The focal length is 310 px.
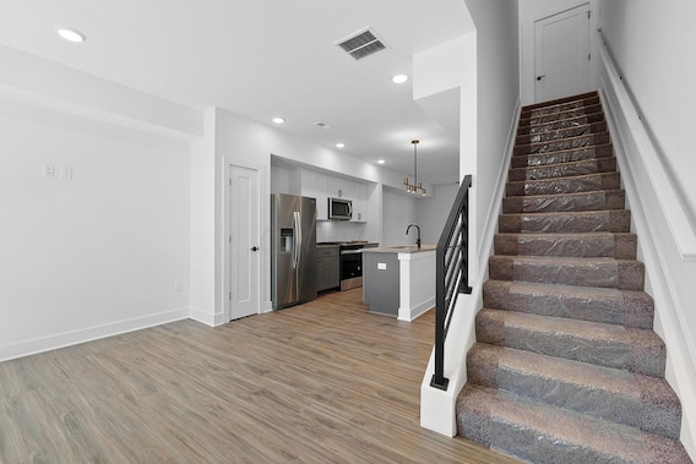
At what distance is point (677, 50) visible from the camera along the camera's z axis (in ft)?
5.53

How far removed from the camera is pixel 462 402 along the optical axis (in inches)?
68.2

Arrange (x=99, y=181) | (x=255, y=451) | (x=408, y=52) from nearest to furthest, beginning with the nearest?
(x=255, y=451)
(x=408, y=52)
(x=99, y=181)

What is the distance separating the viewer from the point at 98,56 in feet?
9.11

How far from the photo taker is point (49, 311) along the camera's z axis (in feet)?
9.98

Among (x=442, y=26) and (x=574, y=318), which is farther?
(x=442, y=26)

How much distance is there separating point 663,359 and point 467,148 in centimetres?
172

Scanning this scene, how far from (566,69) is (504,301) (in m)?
5.37

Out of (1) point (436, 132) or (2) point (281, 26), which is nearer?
(2) point (281, 26)

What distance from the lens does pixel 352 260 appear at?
21.6 feet

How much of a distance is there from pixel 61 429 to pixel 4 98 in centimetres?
306

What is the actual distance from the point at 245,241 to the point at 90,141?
2.06 metres

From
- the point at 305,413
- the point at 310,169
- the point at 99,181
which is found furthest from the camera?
the point at 310,169

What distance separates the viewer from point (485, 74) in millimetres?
2833

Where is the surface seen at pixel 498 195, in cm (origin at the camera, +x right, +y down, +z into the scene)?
(147, -36, 311)

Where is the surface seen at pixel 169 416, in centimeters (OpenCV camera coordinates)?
(-115, 120, 192)

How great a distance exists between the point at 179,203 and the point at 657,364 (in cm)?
480

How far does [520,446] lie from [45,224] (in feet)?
14.4

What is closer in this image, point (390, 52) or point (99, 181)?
point (390, 52)

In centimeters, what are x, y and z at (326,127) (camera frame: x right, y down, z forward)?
(-34, -160, 479)

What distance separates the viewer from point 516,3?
4.78 meters

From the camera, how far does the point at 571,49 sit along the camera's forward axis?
217 inches

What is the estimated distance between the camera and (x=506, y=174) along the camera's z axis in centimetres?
346
